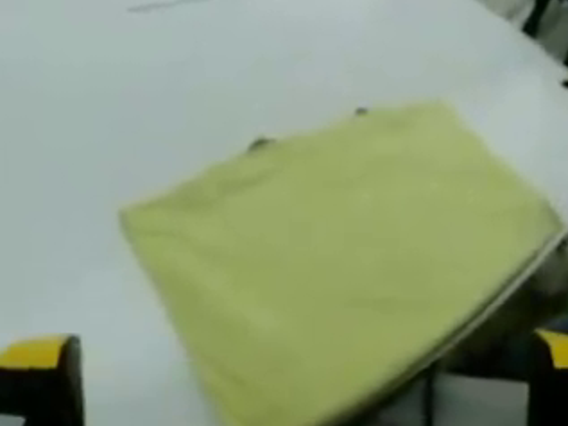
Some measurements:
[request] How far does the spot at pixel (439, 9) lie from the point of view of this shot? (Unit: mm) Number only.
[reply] 621
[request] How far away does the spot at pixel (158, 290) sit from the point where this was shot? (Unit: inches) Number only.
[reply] 10.0
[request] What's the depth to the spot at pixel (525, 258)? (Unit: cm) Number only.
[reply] 29.8
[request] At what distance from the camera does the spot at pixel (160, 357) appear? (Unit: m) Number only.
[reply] 0.228
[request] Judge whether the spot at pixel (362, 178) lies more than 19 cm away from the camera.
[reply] Yes
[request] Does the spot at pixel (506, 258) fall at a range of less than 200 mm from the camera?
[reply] No
